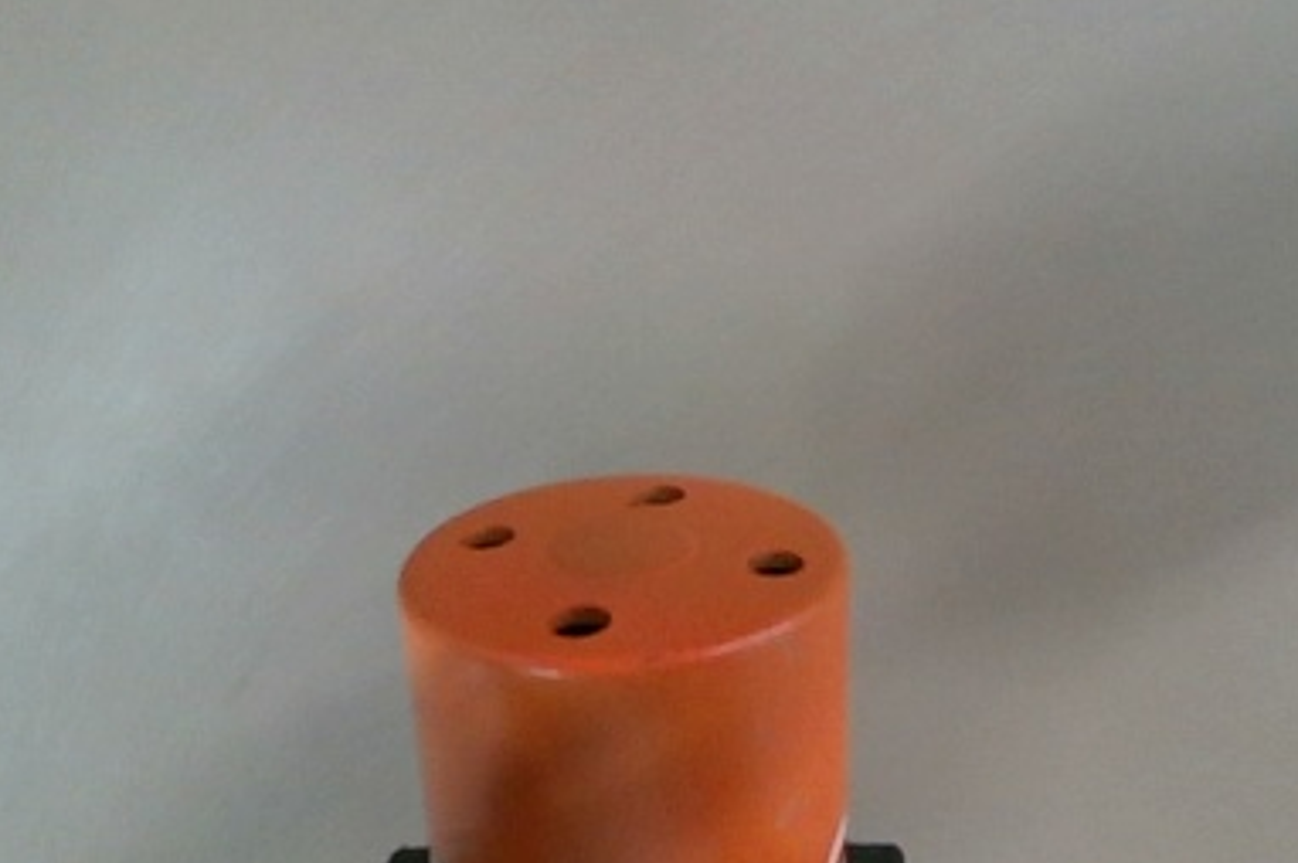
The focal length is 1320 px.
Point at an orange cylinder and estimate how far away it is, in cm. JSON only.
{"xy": [626, 643], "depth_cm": 11.5}
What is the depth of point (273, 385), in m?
0.246
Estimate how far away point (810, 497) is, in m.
0.243
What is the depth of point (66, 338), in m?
0.246
